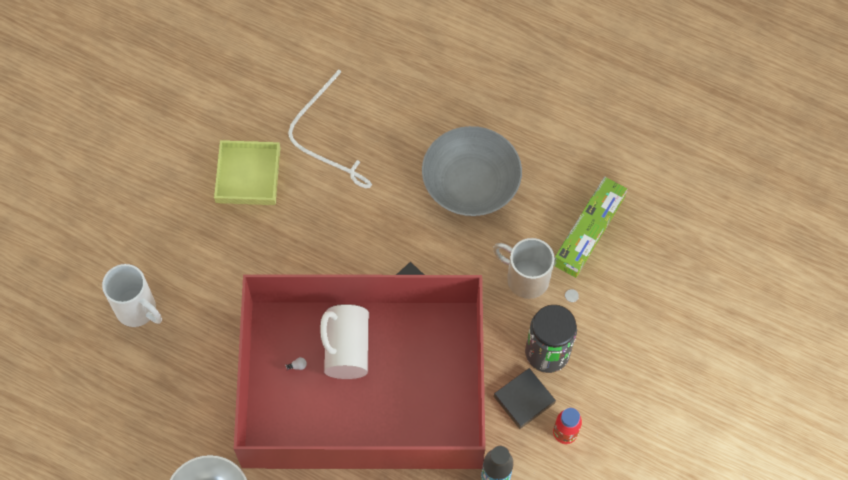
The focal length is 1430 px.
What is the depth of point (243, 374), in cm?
237.0
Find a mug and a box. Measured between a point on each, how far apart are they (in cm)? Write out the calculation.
Mug: pixel (527, 266), depth ≈ 253.3 cm
Box: pixel (590, 227), depth ≈ 252.6 cm
Offset in the image plane ≈ 13.0 cm
Depth offset = 253.3 - 252.6 = 0.7 cm
Total distance = √(offset in the image plane² + depth offset²) = √(13.0² + 0.7²) = 13.0 cm
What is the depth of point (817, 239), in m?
2.56
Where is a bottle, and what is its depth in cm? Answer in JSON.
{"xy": [497, 464], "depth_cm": 224.1}
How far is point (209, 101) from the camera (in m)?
2.67
